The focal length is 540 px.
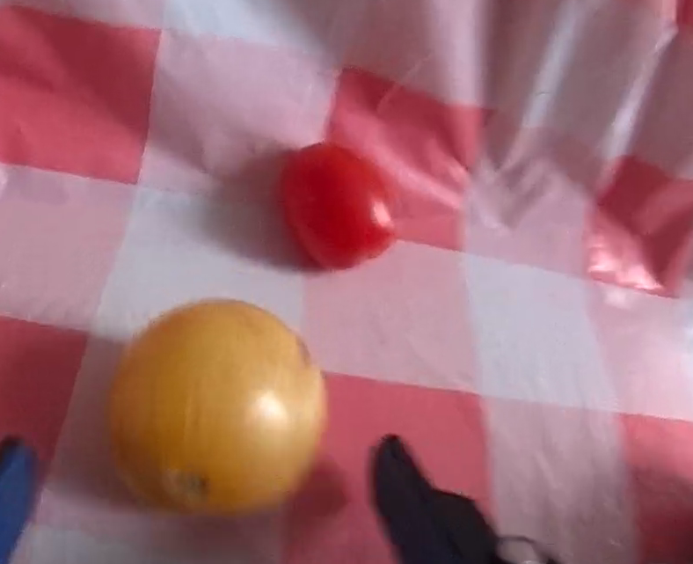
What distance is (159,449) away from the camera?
3.37 inches

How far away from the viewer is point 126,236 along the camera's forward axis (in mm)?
156

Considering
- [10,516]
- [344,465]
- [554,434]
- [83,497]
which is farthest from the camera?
[554,434]

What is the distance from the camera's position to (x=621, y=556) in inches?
5.29

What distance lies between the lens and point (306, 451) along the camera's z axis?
9.9 centimetres

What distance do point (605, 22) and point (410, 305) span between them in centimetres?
11.2

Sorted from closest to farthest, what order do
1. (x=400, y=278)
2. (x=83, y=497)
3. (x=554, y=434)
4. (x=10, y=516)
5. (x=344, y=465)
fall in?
(x=10, y=516), (x=83, y=497), (x=344, y=465), (x=554, y=434), (x=400, y=278)

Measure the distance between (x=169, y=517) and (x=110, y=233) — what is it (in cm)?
8.9

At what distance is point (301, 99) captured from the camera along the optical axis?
16.3cm

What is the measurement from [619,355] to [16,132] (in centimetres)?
22.6

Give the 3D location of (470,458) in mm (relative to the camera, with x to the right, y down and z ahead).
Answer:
(36, 47, 142)

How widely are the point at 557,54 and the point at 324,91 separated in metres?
0.077

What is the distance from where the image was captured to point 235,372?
9.1 centimetres

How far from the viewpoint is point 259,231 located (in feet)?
0.564

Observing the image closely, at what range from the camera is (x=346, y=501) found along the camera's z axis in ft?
0.408

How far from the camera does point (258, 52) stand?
15.1cm

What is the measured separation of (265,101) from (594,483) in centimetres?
15.5

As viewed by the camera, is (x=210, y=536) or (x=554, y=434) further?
(x=554, y=434)

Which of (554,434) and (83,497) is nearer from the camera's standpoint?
(83,497)

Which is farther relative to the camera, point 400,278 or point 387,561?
point 400,278

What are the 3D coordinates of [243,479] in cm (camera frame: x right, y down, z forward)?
(-1.7, 3.5, 9.0)

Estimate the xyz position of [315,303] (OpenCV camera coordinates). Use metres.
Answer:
(-0.009, 0.006, 0.161)

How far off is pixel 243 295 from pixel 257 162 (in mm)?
45
